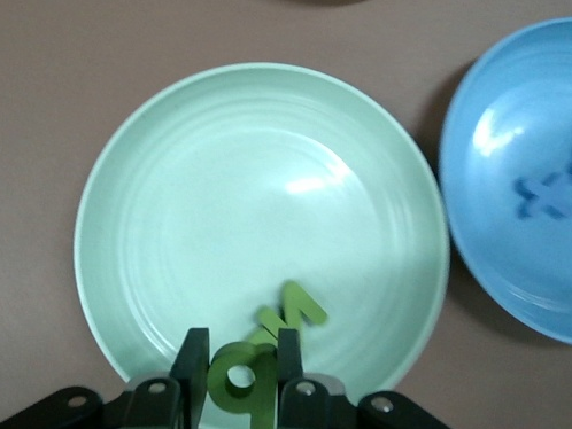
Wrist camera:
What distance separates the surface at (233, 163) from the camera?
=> 25.5cm
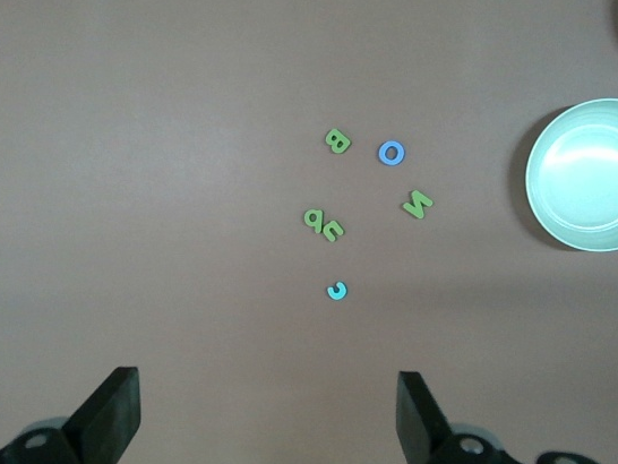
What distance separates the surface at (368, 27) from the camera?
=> 58.7cm
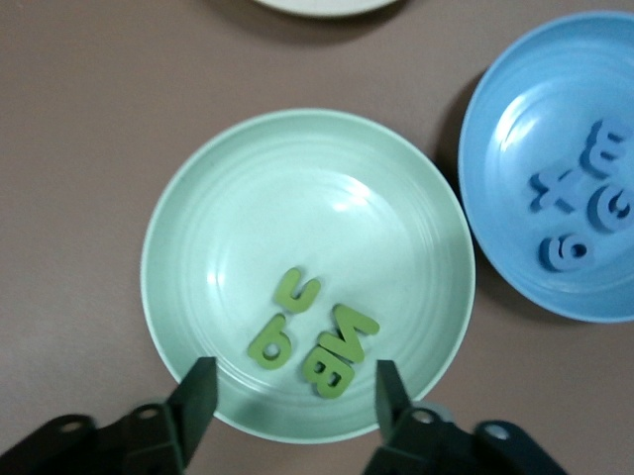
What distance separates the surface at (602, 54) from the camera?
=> 24.9cm
